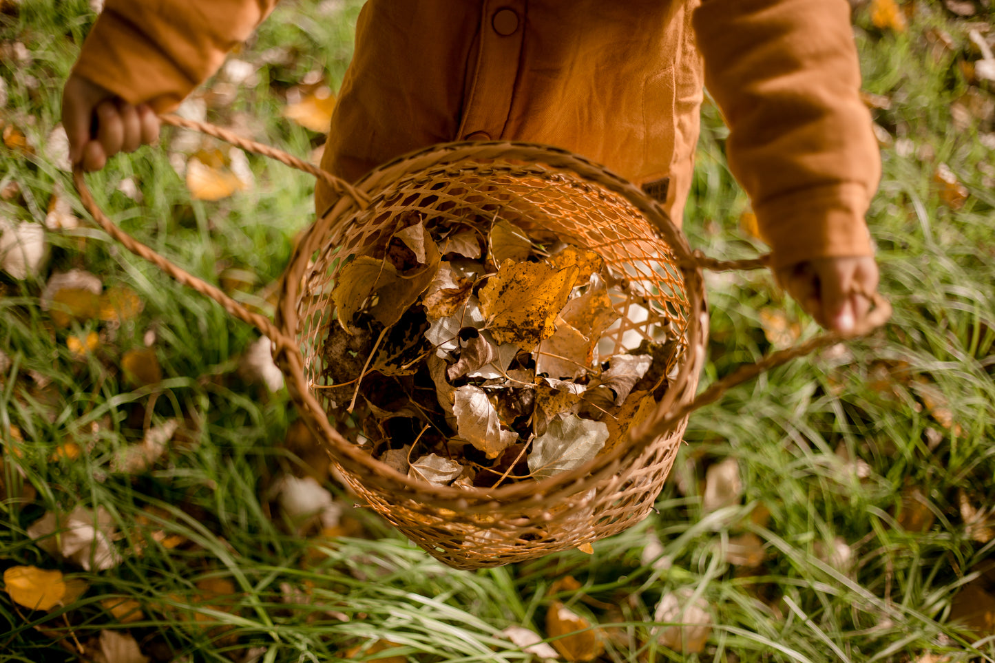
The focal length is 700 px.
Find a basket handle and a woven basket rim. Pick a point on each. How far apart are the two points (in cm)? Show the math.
Basket handle: pixel (184, 274), depth ≈ 35.4 cm
Woven basket rim: pixel (529, 155), depth ≈ 42.4 cm
Offset in the image plane ≈ 19.4 cm
Depth offset = 42.4 − 35.4 = 7.0 cm
Distance = √(offset in the image plane² + depth offset²) = √(19.4² + 7.0²) = 20.6 cm
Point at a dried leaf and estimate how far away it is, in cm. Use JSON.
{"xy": [381, 288], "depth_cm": 50.7}
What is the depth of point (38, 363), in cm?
63.5
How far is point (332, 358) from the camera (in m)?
0.511
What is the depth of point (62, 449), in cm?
59.5
